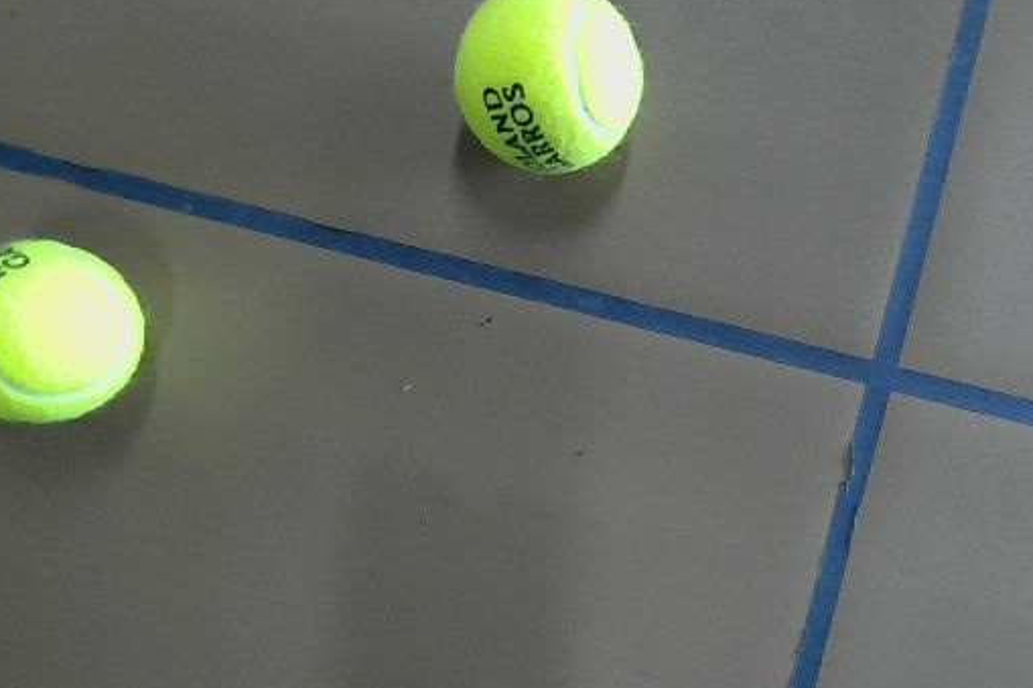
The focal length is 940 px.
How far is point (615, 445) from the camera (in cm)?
37.7
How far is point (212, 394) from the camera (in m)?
0.381
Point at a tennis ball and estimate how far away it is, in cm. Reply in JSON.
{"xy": [548, 61], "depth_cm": 31.3}
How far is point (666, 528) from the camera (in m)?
0.376
